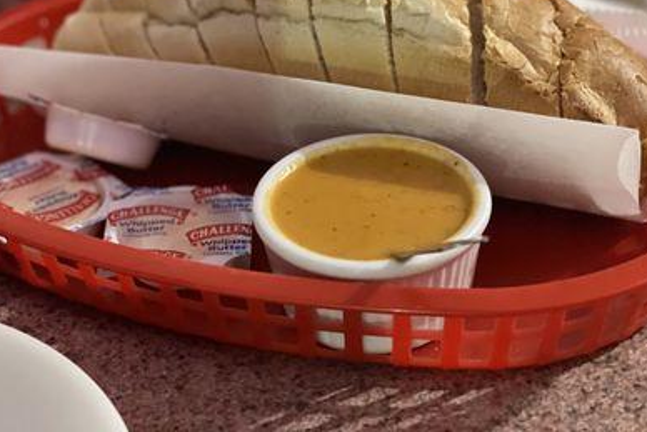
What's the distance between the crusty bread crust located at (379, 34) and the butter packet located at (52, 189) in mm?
121 mm

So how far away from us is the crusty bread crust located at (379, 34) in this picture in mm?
526 mm

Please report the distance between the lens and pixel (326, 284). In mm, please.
473 mm

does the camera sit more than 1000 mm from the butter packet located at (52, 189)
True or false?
false

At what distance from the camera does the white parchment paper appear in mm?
532 mm

